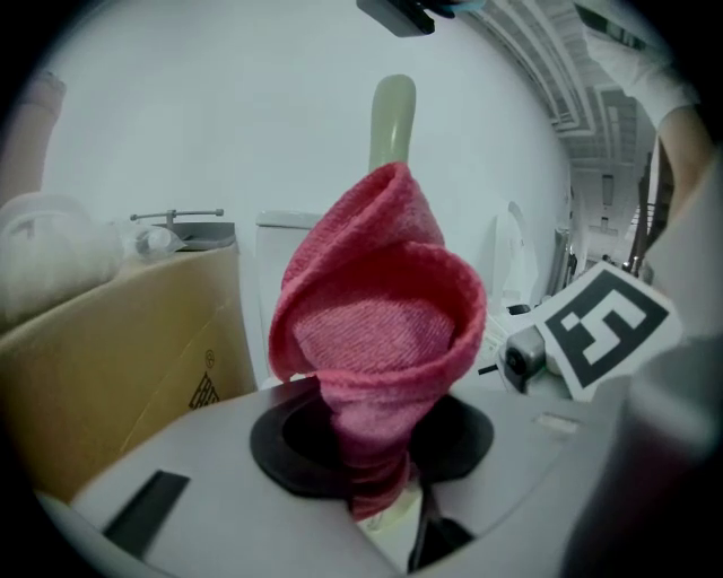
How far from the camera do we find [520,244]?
0.712 metres

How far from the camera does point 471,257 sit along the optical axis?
2.227ft

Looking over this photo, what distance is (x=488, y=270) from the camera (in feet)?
2.339

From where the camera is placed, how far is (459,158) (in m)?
0.545

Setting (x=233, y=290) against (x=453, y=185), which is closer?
(x=233, y=290)

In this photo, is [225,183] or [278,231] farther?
[225,183]

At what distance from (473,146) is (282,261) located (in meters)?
0.899

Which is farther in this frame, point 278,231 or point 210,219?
point 210,219

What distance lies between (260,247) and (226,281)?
6.92 inches

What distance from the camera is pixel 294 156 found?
39.6cm

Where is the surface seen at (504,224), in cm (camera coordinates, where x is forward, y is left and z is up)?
(64.1, -66.4, 30.1)

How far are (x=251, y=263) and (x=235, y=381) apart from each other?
0.321 m

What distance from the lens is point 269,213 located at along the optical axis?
23.9cm

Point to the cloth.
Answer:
(379, 329)

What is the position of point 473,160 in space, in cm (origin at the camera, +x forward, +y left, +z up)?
(56.4, -48.2, 55.6)

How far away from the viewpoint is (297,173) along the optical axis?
1.352ft

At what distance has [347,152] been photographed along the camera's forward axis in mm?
430

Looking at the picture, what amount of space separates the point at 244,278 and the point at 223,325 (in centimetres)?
15.0

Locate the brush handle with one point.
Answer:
[392, 114]
